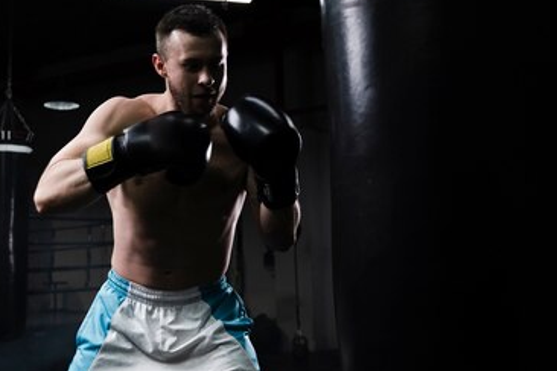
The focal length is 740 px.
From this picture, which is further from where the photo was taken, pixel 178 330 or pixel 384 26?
pixel 178 330

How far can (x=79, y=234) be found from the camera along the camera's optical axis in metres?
11.2

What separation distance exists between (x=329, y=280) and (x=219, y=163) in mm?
5920

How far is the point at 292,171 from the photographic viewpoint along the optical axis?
5.35ft

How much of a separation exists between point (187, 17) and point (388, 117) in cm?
108

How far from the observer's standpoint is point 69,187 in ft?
5.19

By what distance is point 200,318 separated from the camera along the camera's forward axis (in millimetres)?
1802

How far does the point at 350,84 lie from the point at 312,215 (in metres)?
6.78

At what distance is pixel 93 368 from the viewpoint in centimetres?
172

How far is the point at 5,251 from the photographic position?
18.9 ft

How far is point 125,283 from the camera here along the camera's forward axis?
183 cm

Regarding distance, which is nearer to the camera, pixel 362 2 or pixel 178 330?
pixel 362 2

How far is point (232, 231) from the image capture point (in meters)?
1.92

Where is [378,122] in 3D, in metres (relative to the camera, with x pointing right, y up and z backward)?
(0.11, 0.07, -0.78)

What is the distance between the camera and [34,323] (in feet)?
30.5

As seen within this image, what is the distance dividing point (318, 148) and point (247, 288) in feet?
5.61

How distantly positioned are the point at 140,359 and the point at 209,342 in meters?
0.16

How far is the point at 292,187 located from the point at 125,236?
18.7 inches

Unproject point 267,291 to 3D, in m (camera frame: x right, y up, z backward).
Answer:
(-0.12, -1.12, -7.88)

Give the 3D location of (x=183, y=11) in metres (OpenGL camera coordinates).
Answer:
(-0.23, 0.42, -1.77)
